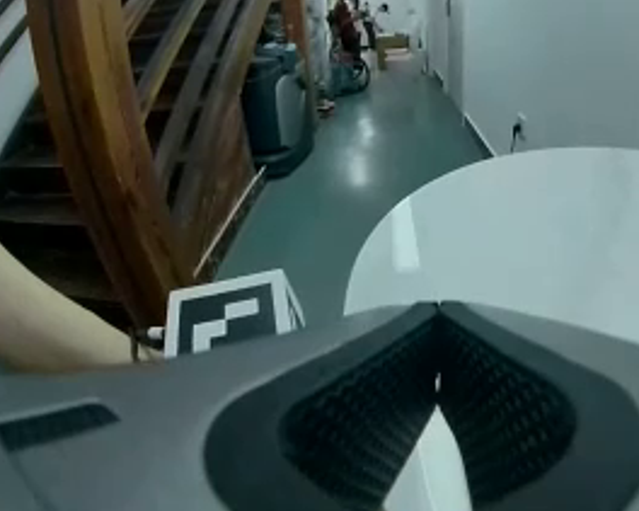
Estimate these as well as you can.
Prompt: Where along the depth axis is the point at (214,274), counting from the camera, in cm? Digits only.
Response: 167.8

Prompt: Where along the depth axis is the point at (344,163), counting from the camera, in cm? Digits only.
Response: 239.6

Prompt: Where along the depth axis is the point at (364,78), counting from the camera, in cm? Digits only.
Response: 392.5

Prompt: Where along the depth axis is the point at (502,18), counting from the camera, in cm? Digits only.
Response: 139.3

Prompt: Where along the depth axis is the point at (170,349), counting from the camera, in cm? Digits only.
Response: 20.4

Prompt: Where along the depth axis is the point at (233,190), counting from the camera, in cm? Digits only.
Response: 186.8

